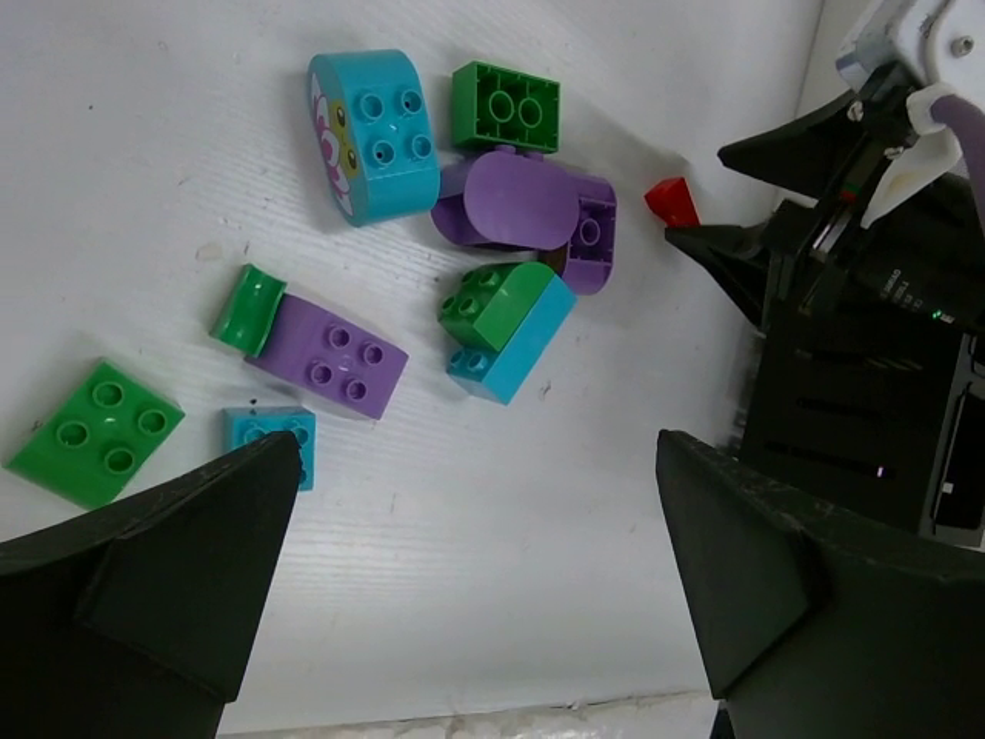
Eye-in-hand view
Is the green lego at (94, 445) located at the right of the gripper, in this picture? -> No.
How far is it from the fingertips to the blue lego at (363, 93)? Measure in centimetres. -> 13.7 cm.
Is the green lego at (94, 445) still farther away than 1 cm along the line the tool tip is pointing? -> Yes.
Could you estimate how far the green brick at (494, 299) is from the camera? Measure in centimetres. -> 26.3 cm.
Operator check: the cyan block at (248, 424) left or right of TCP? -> Left.
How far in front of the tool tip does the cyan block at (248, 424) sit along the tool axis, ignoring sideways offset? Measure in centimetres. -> 4.7 cm.
